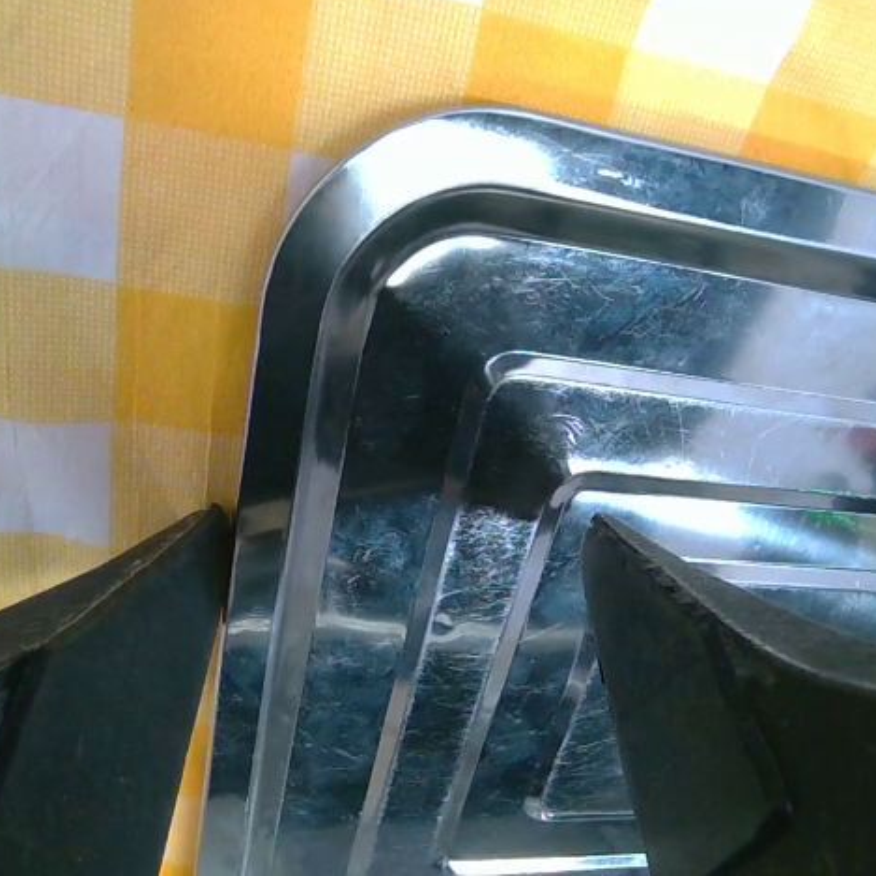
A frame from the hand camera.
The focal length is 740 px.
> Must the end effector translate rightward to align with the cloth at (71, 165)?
no
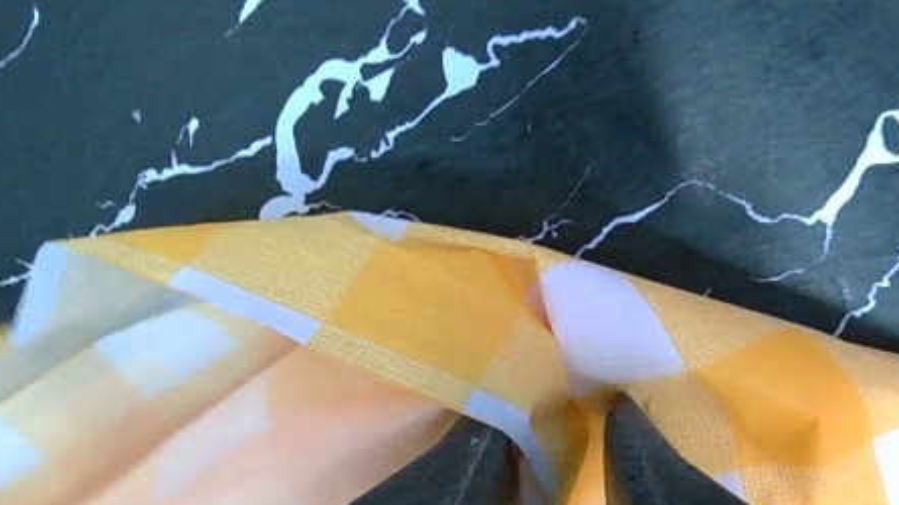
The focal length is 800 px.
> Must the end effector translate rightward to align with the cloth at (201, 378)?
no
